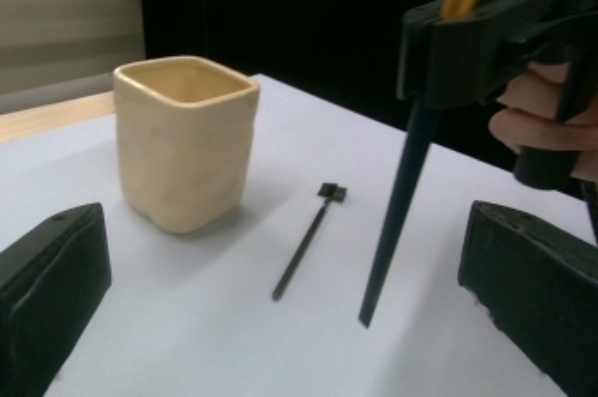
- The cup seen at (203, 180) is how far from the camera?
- It's about 26.1 centimetres away.
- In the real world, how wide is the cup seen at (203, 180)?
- It's about 9.8 centimetres across.
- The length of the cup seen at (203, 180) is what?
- About 13.9 centimetres.
